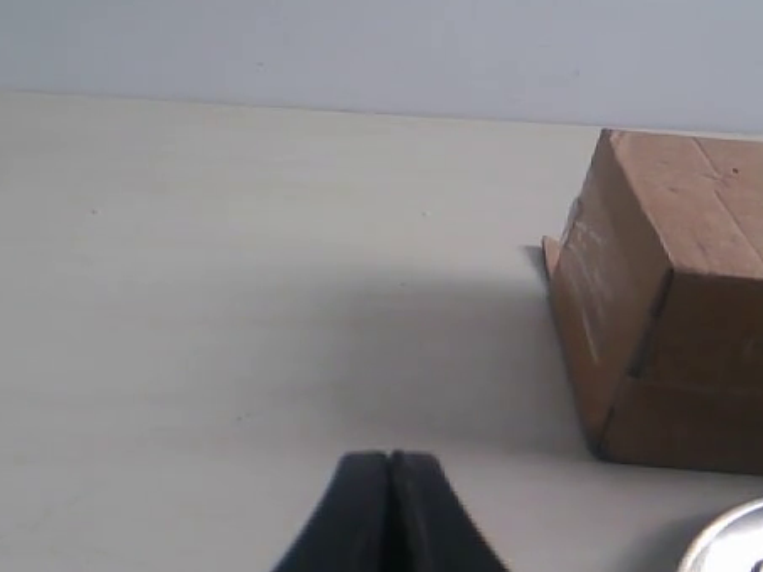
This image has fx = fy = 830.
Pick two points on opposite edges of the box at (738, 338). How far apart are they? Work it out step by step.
True size ~ 16.4 cm
Opposite edges: (728, 471), (753, 142)
Apparent size = sqrt((753 - 728)**2 + (471 - 142)**2) = 330 px
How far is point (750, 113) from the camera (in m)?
0.717
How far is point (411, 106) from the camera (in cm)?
68.2
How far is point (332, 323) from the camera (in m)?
0.439
